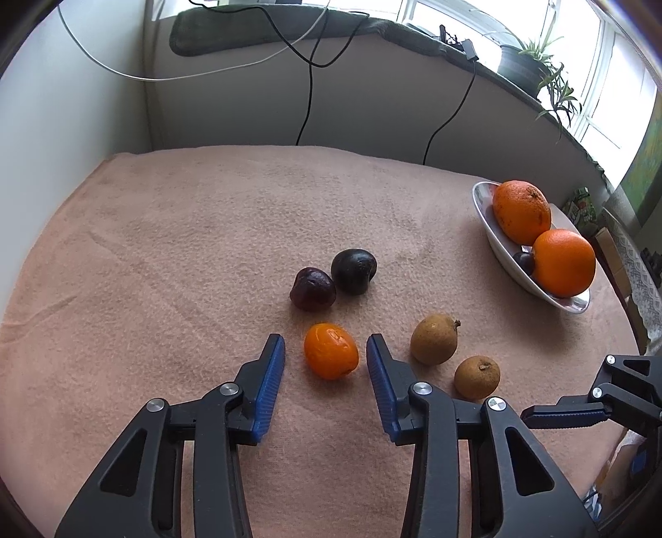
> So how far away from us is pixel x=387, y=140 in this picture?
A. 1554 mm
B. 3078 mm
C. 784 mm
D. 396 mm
D. 396 mm
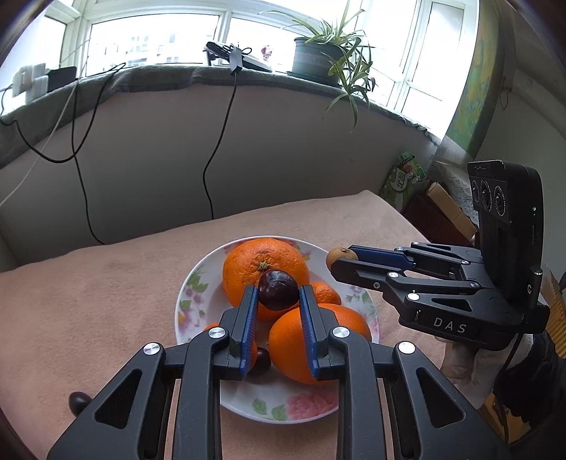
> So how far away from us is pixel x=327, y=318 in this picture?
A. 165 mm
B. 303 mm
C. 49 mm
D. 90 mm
D. 90 mm
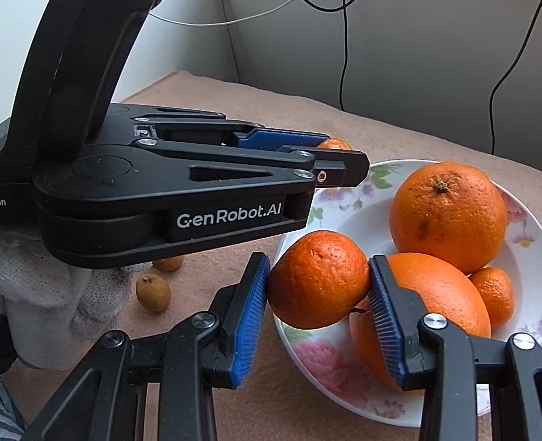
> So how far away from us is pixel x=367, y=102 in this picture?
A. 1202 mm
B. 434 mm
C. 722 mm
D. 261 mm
B. 434 mm
